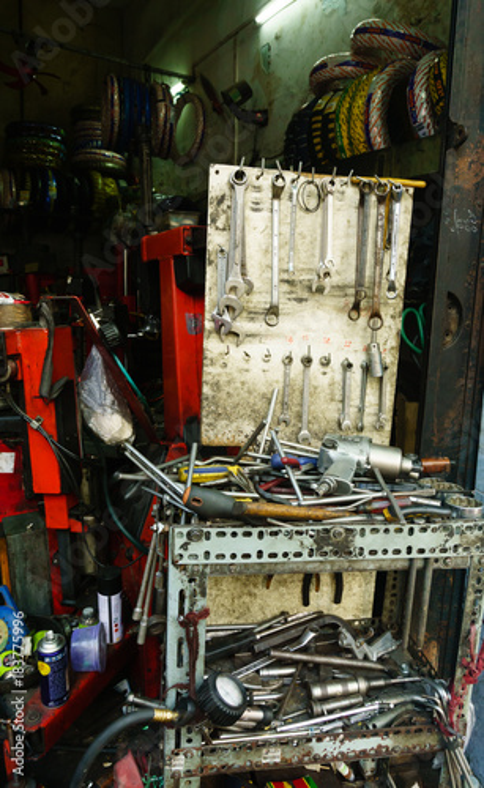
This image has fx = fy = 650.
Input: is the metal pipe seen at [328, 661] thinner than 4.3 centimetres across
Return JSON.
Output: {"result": true}
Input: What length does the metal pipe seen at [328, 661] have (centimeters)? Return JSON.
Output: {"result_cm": 26}
